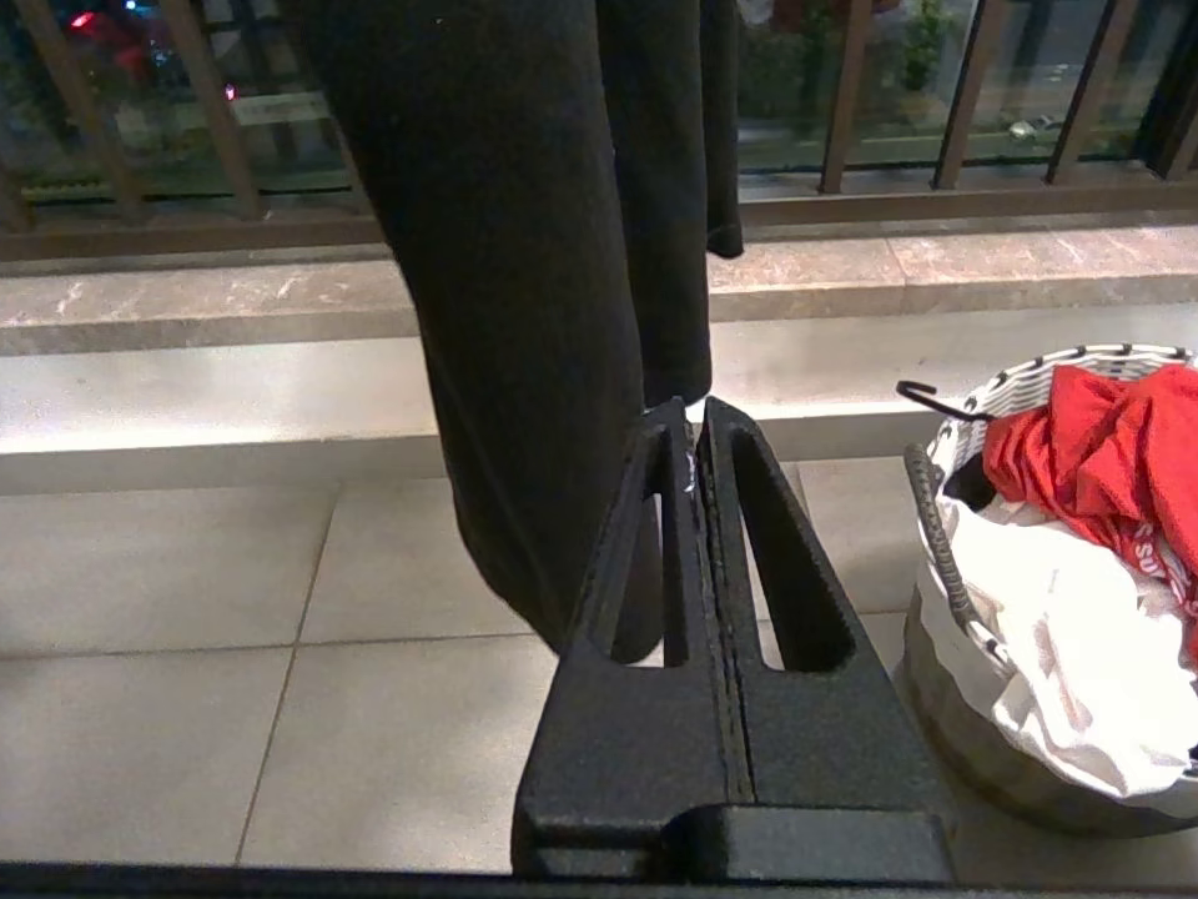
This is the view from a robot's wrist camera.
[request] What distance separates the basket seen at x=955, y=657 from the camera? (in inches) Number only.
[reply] 24.5
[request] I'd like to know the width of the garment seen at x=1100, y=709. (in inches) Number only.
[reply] 4.6
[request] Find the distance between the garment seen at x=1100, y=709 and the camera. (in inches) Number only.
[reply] 19.6
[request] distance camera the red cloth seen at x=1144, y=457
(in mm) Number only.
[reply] 548
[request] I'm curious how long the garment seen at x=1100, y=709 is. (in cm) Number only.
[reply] 19.1
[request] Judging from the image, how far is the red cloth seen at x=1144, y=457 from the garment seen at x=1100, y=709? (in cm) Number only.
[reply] 17.4
